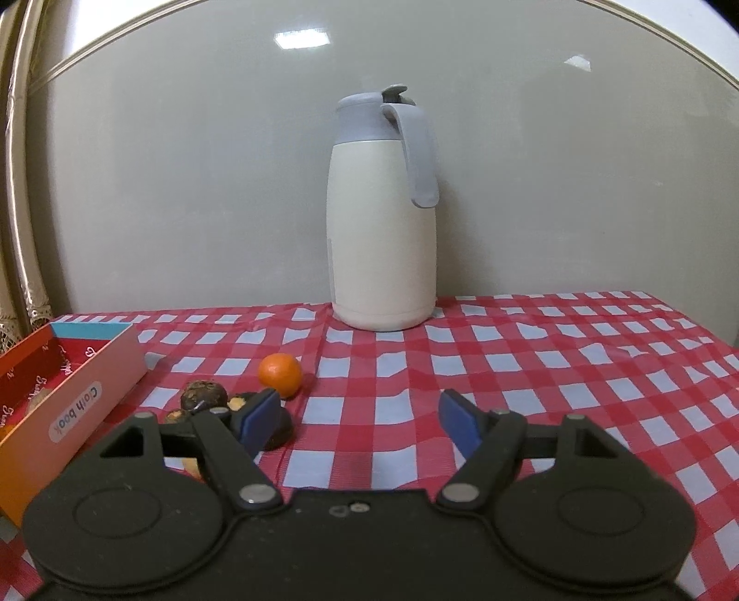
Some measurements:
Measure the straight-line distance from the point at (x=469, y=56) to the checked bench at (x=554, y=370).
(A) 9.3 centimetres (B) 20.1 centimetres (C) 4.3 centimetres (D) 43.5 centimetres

D

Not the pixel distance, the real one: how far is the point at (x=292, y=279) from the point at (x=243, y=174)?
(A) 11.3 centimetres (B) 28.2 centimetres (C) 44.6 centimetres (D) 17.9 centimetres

D

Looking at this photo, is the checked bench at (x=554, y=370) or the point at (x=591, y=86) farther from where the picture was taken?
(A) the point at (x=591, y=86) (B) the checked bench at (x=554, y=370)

A

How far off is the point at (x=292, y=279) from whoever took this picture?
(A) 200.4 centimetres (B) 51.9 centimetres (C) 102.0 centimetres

B

